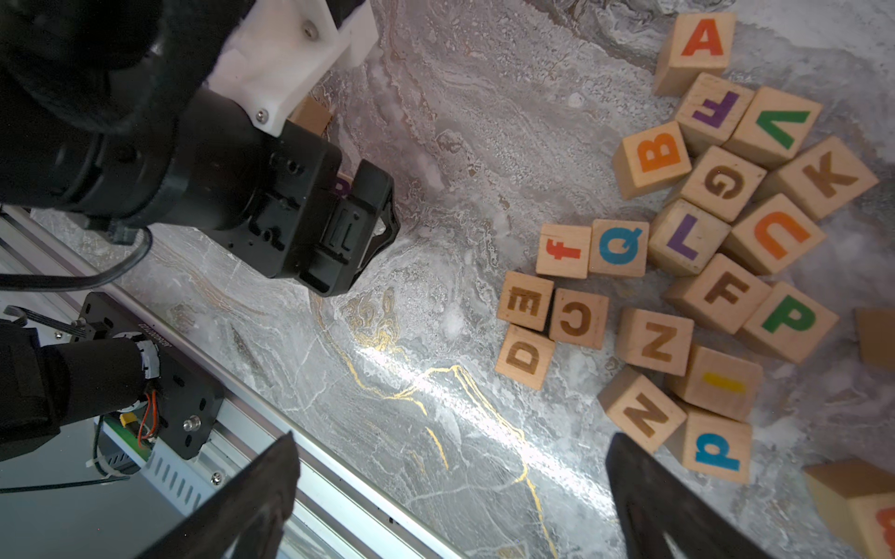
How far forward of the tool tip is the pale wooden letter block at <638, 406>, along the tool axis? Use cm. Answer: 6.5 cm
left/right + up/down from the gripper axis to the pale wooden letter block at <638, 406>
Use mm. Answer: 106 mm right, 53 mm down
